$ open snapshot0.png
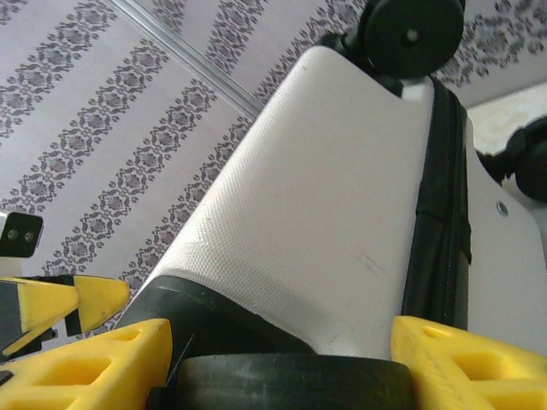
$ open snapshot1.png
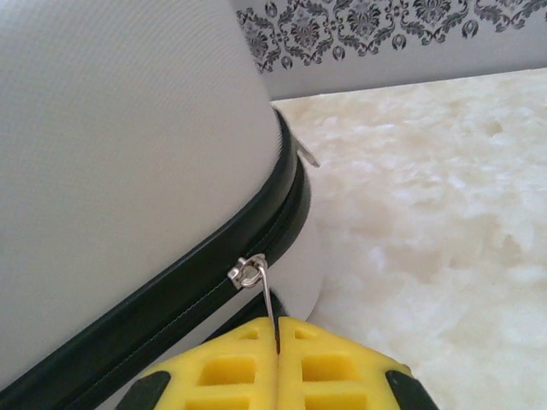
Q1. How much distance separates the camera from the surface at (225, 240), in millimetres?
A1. 104 mm.

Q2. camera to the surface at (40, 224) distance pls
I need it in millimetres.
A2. 74 mm.

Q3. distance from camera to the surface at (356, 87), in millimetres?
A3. 367 mm.

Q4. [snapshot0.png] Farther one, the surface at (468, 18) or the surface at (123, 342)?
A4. The surface at (468, 18).

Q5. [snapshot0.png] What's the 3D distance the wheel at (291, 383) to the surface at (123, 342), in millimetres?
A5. 41 mm.

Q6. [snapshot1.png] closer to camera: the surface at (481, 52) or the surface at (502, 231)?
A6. The surface at (502, 231).

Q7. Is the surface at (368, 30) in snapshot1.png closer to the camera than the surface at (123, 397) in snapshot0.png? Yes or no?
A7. No.

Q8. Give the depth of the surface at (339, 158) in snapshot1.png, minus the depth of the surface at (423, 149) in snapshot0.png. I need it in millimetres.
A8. 103 mm.

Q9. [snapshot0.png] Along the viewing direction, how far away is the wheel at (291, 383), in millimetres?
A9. 59 mm.

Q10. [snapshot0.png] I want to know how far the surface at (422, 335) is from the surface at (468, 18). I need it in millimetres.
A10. 399 mm.

